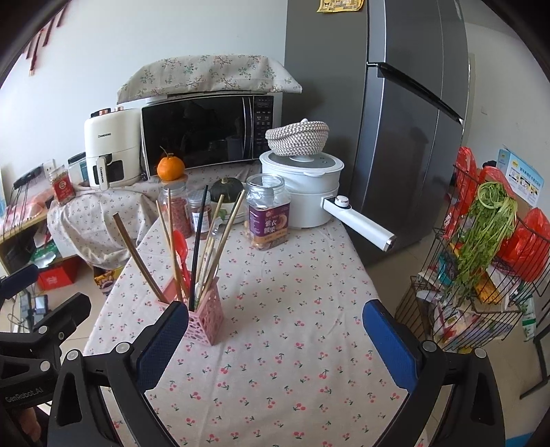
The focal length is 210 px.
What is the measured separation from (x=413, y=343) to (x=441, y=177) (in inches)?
45.49

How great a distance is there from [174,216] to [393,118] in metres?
0.678

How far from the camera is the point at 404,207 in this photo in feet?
2.521

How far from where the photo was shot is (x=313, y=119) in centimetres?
73.1

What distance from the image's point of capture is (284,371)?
10.98 inches

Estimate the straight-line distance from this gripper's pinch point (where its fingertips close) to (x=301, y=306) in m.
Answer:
0.274

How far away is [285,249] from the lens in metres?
0.520

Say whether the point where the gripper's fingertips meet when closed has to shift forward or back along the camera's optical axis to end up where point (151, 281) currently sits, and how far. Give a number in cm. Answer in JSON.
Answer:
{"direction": "forward", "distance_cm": 10.5}

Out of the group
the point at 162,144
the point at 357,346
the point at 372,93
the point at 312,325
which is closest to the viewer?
the point at 357,346

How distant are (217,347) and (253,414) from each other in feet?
0.416

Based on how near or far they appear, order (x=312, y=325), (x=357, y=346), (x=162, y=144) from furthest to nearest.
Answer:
(x=162, y=144)
(x=312, y=325)
(x=357, y=346)

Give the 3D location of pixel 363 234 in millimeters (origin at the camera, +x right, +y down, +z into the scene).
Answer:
(194, -16, 443)

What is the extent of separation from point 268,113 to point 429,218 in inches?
39.95

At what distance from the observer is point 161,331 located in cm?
7.7

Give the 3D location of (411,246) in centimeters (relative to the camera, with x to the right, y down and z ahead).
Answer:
(78.9, 2.6, 105.4)

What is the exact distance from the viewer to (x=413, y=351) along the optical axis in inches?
2.41

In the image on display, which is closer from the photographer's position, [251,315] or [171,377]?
[171,377]

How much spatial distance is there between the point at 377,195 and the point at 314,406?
2.066 feet

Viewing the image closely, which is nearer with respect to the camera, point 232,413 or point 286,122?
point 232,413

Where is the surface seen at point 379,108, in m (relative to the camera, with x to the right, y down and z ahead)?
(0.286, -0.372, 0.454)

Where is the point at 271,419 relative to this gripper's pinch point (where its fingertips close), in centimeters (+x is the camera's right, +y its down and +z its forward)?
(-0.9, 20.4, 8.4)

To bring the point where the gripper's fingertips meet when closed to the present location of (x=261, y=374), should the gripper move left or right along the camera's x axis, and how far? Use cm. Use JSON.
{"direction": "left", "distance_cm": 2.3}

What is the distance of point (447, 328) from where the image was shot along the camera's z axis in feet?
1.112

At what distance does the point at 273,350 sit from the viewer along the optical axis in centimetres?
30.9

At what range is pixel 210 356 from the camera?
0.956 ft

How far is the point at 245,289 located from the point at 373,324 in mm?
345

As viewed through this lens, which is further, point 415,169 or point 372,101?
point 415,169
